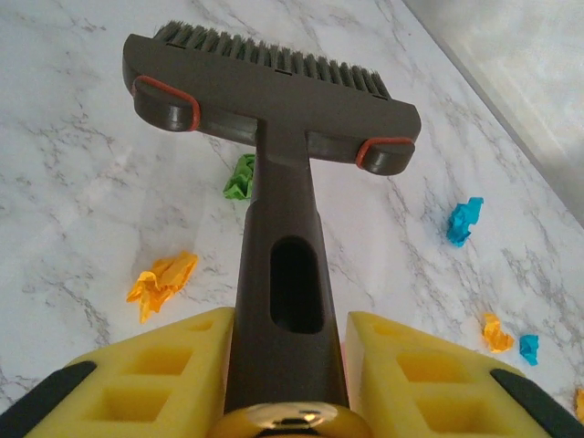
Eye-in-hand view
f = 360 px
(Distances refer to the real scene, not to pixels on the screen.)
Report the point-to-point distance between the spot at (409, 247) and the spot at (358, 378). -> 33cm
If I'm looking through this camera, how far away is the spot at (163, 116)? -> 13cm
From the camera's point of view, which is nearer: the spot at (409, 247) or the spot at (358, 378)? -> the spot at (358, 378)
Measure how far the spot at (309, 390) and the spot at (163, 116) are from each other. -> 11cm
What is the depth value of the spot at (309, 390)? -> 6cm
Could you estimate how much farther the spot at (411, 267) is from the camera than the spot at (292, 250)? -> 29cm
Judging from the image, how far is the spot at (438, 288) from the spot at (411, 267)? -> 4cm
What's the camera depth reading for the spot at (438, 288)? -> 40cm
